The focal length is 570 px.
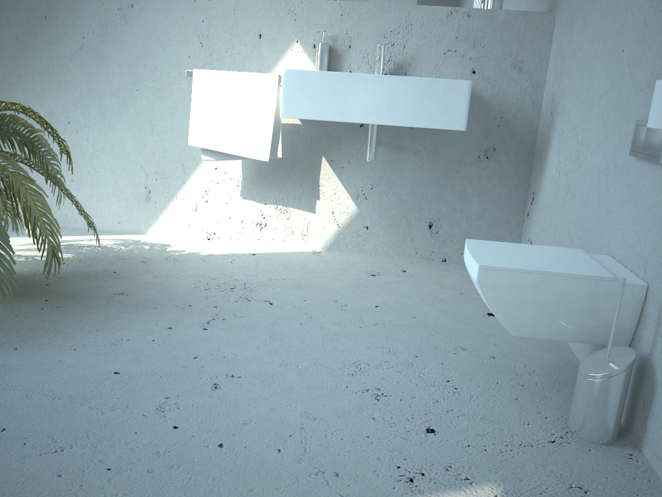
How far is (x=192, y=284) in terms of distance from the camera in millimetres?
2395

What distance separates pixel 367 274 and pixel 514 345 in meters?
0.85

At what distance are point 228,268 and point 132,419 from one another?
49.3 inches

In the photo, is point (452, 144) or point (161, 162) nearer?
point (452, 144)

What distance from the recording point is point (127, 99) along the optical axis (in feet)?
9.65

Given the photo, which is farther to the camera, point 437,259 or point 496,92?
point 437,259

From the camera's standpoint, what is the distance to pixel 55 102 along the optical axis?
9.79 ft

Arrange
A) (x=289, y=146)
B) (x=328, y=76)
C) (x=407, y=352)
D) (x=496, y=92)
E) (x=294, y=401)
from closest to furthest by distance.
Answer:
(x=294, y=401)
(x=407, y=352)
(x=328, y=76)
(x=496, y=92)
(x=289, y=146)

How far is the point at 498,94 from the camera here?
273 centimetres

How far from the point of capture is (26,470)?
1.21 meters

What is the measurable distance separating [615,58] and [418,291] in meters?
1.16

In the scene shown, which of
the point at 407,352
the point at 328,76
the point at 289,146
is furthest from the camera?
the point at 289,146

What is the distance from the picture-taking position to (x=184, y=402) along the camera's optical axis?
59.4 inches

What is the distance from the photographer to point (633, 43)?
5.62ft

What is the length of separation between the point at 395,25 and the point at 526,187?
1007 mm

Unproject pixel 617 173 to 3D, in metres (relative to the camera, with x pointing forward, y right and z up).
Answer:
(1.75, 0.87, 0.23)

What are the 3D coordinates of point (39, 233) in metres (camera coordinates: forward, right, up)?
(2.03, -1.03, 0.05)

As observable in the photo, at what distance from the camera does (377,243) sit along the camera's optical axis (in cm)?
299

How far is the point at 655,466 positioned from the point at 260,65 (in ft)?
7.62

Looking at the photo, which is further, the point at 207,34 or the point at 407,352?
the point at 207,34

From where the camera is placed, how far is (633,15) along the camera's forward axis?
5.69ft

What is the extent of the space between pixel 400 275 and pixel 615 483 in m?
1.49

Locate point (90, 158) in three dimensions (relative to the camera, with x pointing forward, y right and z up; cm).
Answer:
(304, -128, 48)
